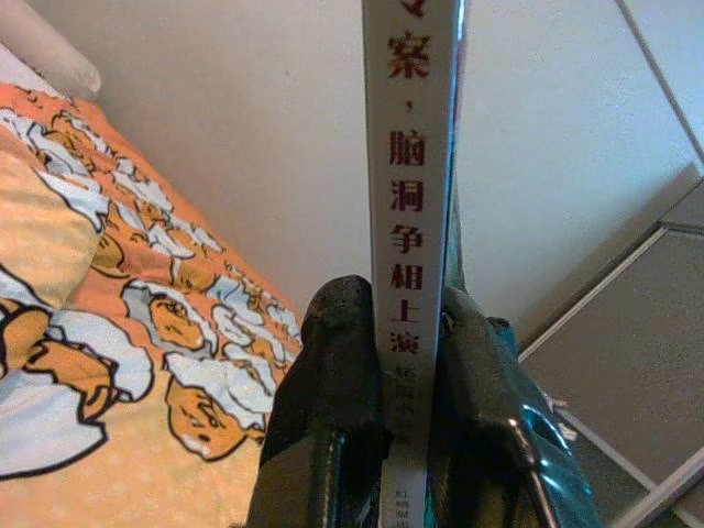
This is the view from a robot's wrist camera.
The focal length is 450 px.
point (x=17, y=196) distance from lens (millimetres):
469
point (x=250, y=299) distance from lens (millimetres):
1111
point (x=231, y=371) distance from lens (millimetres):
728
